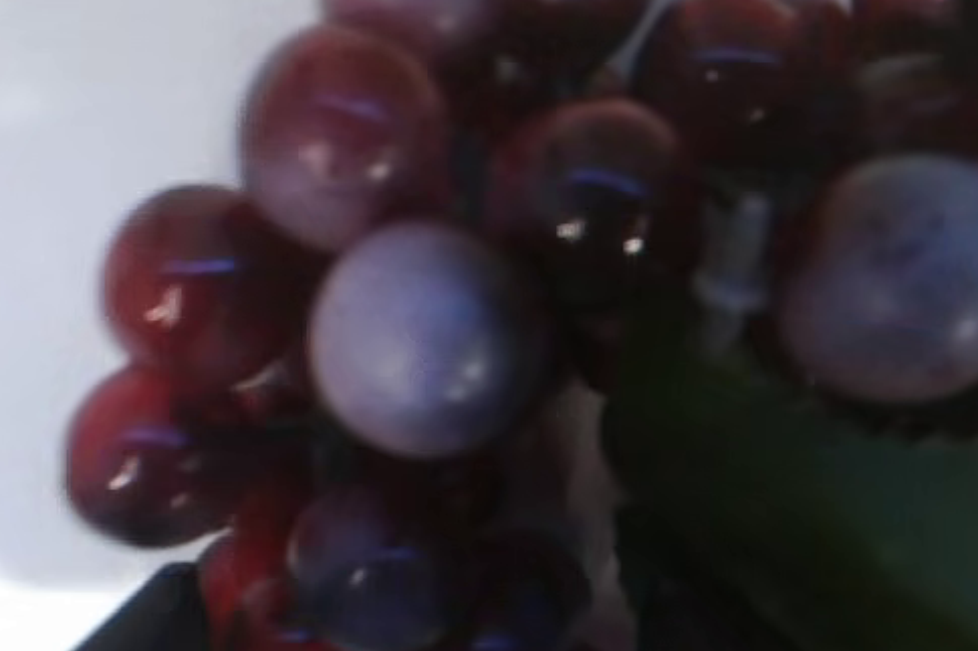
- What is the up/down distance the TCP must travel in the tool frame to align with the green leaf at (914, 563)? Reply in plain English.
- The TCP, moving up or down in the tool frame to center on the green leaf at (914, 563), needs to go 2.8 cm up.
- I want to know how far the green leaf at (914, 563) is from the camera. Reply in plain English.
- The photo places the green leaf at (914, 563) at a depth of 7.8 cm.
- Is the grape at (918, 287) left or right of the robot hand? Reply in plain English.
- In this image, the grape at (918, 287) sits on the gripper's right.
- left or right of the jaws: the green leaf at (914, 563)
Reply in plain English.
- To center on the green leaf at (914, 563), the arm must translate right.
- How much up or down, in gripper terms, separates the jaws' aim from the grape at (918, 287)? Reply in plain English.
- Measured in the wrist cam image, the grape at (918, 287)'s vertical distance from the end effector's aim line is 5.0 cm up.
